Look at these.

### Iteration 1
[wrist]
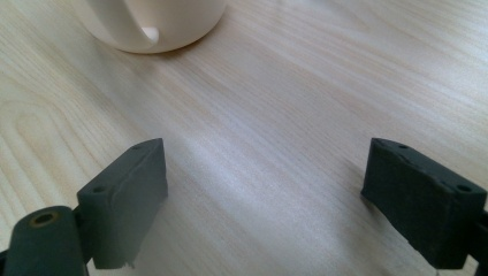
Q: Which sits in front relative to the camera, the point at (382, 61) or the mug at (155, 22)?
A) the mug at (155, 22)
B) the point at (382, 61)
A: A) the mug at (155, 22)
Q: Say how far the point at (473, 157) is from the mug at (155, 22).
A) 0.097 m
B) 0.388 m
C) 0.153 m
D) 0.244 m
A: C) 0.153 m

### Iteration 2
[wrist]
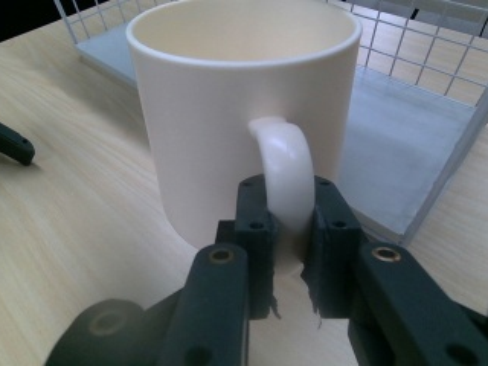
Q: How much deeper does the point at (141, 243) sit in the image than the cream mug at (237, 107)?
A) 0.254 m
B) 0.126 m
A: B) 0.126 m
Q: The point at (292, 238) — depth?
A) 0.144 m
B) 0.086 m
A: B) 0.086 m
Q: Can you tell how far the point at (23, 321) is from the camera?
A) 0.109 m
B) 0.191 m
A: B) 0.191 m
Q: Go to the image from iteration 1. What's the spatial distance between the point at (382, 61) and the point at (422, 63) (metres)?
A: 0.021 m
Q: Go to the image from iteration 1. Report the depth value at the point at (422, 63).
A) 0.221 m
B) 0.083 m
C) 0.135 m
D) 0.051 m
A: C) 0.135 m

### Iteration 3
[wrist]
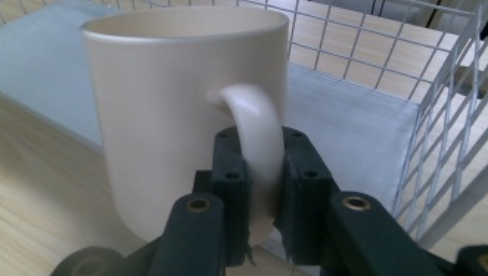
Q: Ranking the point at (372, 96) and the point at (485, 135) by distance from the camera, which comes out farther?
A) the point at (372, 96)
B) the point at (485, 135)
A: A) the point at (372, 96)

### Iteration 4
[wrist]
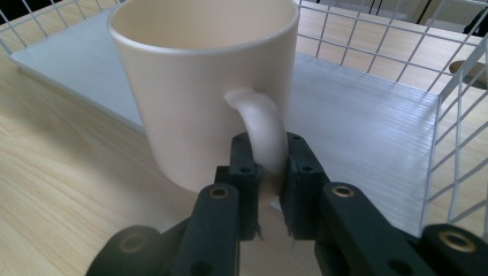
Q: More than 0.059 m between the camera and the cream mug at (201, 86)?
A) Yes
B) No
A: A) Yes
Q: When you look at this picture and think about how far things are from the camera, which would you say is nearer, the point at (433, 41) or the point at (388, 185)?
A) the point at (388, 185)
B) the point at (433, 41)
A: A) the point at (388, 185)
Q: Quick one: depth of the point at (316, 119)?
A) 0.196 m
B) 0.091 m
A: A) 0.196 m

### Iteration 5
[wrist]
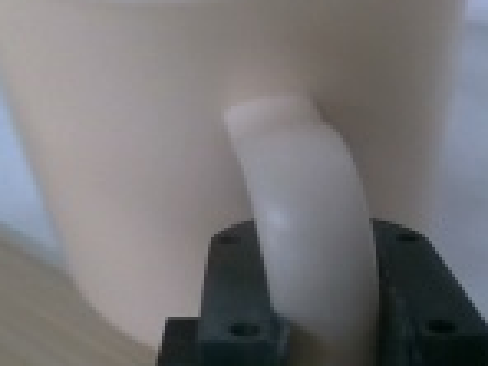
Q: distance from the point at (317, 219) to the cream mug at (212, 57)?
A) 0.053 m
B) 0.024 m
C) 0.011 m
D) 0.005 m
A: B) 0.024 m
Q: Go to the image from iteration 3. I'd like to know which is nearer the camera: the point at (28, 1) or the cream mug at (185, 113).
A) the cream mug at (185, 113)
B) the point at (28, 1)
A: A) the cream mug at (185, 113)
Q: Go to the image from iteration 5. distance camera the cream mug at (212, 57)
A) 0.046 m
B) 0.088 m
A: B) 0.088 m
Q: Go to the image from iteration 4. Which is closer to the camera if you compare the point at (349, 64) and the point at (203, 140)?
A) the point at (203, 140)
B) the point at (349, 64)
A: A) the point at (203, 140)
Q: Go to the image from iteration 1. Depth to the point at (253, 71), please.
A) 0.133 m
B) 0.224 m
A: A) 0.133 m
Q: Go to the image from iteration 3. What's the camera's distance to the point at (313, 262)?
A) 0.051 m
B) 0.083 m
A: B) 0.083 m
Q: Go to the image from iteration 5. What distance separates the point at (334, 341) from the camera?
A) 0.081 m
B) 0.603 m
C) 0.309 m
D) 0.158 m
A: A) 0.081 m
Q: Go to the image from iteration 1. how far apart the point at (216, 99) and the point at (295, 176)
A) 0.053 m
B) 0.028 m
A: A) 0.053 m
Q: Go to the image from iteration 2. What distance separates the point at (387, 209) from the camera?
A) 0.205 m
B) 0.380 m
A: A) 0.205 m
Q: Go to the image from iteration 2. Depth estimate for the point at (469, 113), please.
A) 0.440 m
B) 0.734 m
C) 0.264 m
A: C) 0.264 m
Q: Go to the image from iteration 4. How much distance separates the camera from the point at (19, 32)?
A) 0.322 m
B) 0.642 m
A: A) 0.322 m
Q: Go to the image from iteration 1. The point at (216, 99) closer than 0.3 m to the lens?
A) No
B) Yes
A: B) Yes
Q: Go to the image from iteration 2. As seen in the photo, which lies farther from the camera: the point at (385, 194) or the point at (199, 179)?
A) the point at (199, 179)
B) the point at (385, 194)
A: B) the point at (385, 194)
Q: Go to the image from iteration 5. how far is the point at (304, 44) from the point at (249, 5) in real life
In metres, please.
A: 0.009 m
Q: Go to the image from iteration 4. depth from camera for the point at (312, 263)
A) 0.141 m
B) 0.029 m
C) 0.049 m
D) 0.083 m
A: A) 0.141 m
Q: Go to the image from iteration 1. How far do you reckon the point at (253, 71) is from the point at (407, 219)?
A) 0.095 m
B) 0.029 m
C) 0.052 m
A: A) 0.095 m
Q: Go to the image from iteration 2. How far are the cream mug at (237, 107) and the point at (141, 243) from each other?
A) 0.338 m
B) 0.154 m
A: B) 0.154 m
